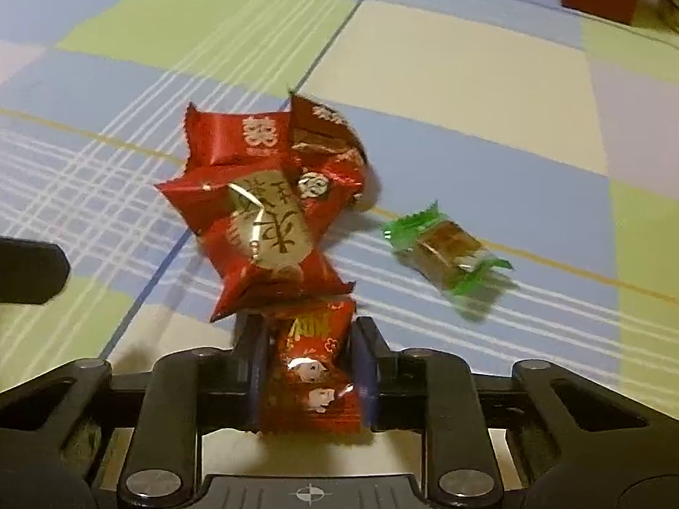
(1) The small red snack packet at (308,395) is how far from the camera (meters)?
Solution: ~0.127 m
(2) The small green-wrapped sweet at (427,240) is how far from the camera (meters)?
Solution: ~0.189 m
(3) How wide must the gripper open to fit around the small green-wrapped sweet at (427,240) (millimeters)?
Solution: ~22 mm
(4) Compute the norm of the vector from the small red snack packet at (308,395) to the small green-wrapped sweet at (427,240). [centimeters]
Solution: ~8.2 cm
